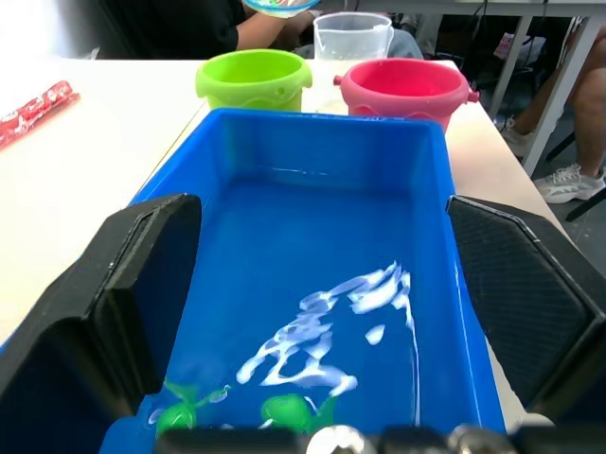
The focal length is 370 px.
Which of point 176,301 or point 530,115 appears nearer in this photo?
point 176,301

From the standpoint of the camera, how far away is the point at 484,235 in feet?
0.265

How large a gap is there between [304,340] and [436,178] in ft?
0.407

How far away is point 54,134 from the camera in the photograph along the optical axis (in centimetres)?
48.4

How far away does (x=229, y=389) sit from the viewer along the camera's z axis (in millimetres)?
190

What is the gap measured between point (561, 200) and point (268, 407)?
1.629 metres

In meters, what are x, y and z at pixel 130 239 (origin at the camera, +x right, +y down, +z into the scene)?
(-0.030, 0.003, 0.065)

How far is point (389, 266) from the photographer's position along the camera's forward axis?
25.0cm

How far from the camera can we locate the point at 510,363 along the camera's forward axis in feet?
0.236

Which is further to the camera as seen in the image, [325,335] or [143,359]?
[325,335]

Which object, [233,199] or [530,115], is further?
[530,115]

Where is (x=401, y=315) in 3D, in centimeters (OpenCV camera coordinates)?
(5.8, 5.4, 21.9)

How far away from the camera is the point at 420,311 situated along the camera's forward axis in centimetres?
21.3

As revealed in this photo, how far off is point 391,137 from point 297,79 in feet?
0.350

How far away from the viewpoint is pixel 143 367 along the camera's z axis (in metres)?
0.064

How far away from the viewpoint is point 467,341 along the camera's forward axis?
0.113m

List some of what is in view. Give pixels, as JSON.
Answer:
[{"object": "fish", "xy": [289, 410]}, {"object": "clear cup", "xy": [352, 36]}]

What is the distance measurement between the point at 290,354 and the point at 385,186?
170 millimetres
